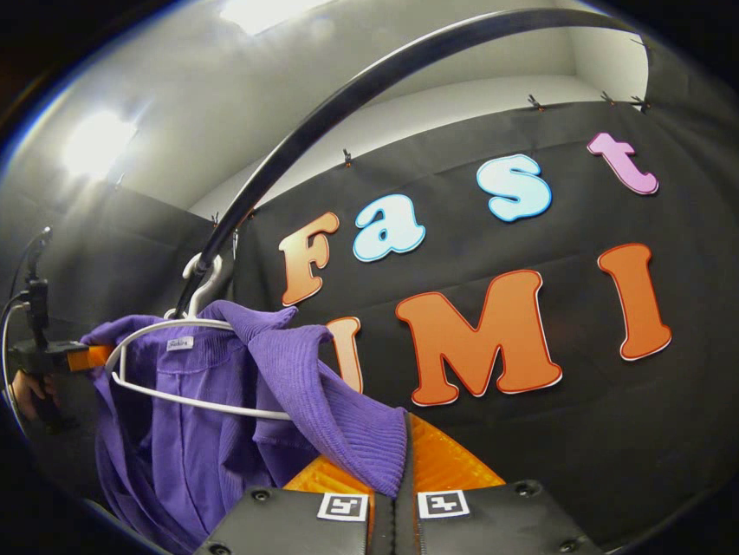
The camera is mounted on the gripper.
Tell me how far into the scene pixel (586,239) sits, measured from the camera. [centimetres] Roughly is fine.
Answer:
The depth is 54 cm.
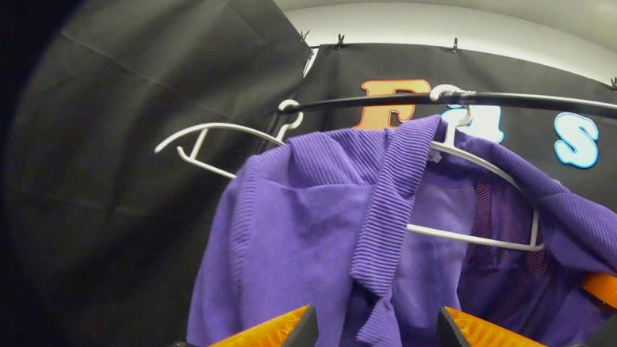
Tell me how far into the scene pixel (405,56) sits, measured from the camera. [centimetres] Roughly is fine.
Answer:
The depth is 94 cm.
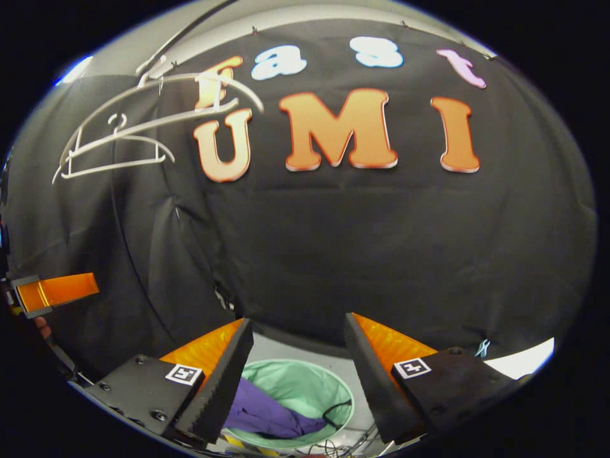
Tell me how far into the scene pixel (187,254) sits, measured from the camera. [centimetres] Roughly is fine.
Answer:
The depth is 100 cm.
